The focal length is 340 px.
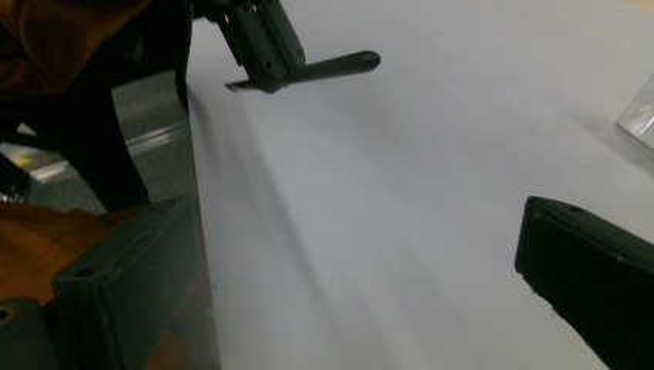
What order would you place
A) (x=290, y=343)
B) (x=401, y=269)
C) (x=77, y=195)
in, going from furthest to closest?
(x=77, y=195) > (x=401, y=269) > (x=290, y=343)

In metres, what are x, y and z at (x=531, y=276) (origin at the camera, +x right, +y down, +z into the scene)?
(0.054, 0.024, 0.087)

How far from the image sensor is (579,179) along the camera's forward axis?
0.24 meters

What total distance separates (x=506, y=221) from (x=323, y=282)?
0.439 feet

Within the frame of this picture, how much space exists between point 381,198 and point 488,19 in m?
0.28

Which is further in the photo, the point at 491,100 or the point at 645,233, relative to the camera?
the point at 491,100

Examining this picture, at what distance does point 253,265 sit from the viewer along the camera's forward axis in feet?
0.76

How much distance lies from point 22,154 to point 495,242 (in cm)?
179.6

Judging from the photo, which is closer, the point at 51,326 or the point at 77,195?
the point at 51,326

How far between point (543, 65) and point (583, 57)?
4.0 cm

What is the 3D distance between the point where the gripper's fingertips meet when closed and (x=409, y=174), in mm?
163

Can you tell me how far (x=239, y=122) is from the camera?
1.067 feet

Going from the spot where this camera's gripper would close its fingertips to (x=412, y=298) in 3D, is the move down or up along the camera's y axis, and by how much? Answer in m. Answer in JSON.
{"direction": "down", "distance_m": 0.065}

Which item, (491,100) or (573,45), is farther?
(573,45)

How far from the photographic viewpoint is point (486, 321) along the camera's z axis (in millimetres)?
195

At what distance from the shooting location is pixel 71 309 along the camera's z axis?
5.4 cm

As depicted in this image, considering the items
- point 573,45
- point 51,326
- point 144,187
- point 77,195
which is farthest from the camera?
point 77,195

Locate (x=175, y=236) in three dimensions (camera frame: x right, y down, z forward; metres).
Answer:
(-0.035, 0.012, 0.076)

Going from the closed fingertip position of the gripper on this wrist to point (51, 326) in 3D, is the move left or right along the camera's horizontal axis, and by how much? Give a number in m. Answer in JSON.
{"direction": "left", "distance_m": 0.053}

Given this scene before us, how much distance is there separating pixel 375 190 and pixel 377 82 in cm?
13.4

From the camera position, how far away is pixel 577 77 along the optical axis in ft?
1.01

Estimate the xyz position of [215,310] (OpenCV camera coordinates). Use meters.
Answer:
(-0.072, 0.082, 0.216)

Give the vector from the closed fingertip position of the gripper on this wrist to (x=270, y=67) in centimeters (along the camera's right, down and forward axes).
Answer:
(-3.5, -6.2, 4.5)

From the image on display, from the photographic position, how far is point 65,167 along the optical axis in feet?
4.32

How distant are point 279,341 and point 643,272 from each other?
18.3cm

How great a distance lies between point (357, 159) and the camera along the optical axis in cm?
28.1

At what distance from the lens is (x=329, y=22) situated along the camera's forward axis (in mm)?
421
